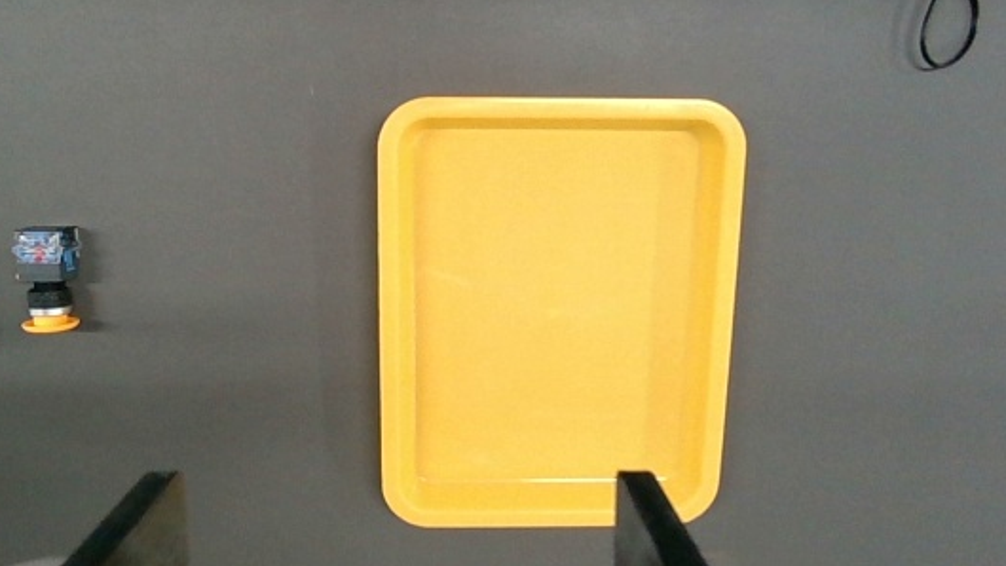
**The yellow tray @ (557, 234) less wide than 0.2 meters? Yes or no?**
No.

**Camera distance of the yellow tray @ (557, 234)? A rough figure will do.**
56 centimeters.

